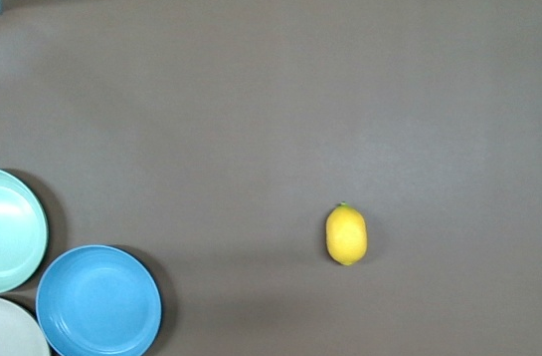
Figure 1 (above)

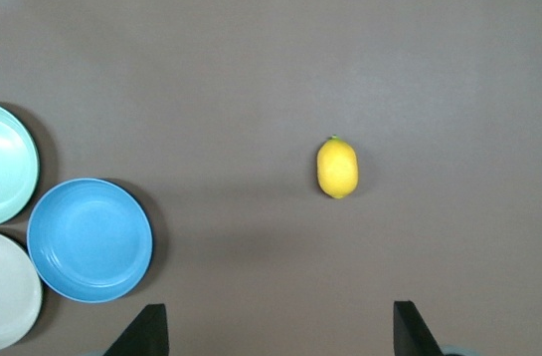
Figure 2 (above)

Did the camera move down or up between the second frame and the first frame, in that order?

up

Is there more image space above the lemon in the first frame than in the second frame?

yes

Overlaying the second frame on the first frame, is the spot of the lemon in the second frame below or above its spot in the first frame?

above

